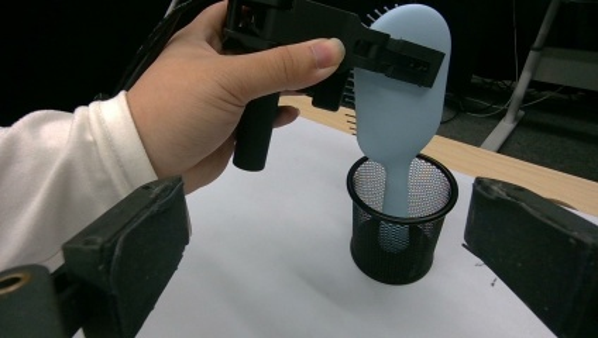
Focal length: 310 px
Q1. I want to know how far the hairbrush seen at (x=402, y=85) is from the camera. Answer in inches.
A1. 8.1

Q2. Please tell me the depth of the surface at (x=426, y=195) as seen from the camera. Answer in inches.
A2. 11.3

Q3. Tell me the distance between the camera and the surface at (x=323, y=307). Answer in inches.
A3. 11.1

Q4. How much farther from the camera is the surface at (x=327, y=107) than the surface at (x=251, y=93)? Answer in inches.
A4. 1.7

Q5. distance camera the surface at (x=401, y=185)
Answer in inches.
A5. 10.1

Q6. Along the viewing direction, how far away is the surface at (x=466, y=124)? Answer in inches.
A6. 61.2

